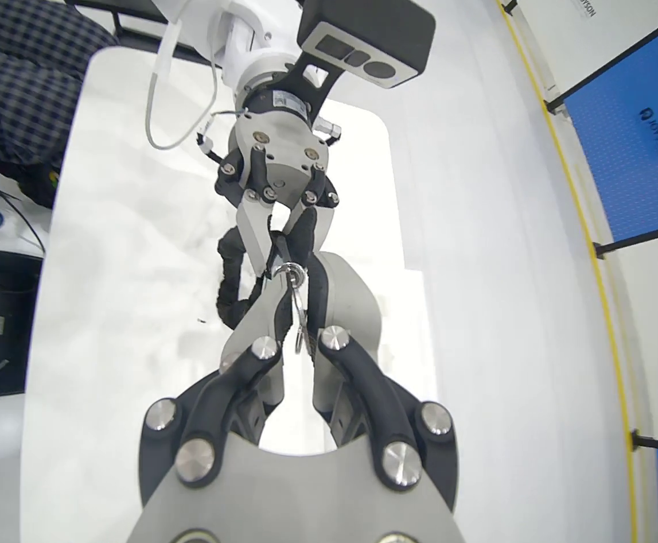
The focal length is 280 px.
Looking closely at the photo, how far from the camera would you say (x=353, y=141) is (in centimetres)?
61.0

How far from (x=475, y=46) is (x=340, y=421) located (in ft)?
11.59

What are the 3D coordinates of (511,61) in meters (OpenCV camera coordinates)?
(1.878, -2.151, 2.739)

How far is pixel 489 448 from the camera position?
1.34 m

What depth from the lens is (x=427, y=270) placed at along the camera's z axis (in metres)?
1.48

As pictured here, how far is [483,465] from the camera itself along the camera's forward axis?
129.9cm

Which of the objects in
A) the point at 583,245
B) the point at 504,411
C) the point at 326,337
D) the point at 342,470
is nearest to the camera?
the point at 342,470

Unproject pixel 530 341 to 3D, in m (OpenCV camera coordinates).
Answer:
(1.218, 0.427, 1.678)

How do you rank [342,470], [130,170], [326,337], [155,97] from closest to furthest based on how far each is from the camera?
[342,470] < [326,337] < [130,170] < [155,97]

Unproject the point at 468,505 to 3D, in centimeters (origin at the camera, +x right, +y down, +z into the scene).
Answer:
(64.1, 107.3, 120.9)

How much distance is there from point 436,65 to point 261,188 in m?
2.65

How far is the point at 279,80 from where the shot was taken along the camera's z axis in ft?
0.71

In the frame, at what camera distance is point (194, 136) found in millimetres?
455

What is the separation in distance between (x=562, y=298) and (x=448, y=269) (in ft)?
3.64

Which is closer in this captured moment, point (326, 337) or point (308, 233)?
point (326, 337)

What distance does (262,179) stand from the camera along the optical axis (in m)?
0.18

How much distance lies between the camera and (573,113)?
8.591 feet

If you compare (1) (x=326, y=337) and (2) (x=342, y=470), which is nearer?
(2) (x=342, y=470)

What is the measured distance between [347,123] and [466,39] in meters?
2.89

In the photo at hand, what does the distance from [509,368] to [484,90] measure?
88.50 inches

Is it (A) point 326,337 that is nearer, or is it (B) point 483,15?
(A) point 326,337

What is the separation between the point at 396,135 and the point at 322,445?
5.663 feet

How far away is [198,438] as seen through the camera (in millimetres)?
59
